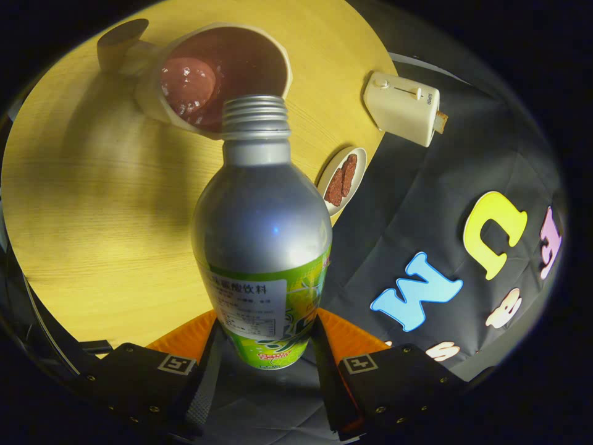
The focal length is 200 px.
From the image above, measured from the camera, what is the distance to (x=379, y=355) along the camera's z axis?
0.068 metres

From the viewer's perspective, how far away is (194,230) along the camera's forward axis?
2.95 inches

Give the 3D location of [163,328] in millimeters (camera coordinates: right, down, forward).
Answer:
(-307, 289, 338)

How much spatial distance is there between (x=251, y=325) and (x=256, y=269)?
4.3cm

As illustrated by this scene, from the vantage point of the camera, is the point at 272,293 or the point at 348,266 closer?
the point at 272,293

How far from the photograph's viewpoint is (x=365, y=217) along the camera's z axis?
2.324 ft

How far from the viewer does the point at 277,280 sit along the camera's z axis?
7.4 centimetres

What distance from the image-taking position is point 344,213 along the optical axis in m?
0.742

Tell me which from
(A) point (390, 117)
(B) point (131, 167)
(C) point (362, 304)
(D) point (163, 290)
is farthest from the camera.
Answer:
(C) point (362, 304)

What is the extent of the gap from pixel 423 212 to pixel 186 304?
76.9 centimetres

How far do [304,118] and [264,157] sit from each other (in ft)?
0.937

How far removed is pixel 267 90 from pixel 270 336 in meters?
0.189

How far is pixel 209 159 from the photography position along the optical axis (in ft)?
0.754

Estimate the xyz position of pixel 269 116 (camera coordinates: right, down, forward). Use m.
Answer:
(-0.009, -0.046, 0.066)

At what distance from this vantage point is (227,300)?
0.080 meters

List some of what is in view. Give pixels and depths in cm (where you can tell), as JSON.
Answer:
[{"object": "cream cup", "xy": [217, 74]}, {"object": "small white dish", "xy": [341, 179], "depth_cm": 47.7}, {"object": "silver bottle", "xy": [261, 217], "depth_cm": 6.7}, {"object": "orange disc", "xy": [346, 337], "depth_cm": 9.6}, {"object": "cream toaster", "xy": [403, 106], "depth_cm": 29.8}, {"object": "round wooden table", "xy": [99, 235], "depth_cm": 15.9}]

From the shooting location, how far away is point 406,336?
0.631 m

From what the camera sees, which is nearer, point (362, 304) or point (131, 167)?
point (131, 167)
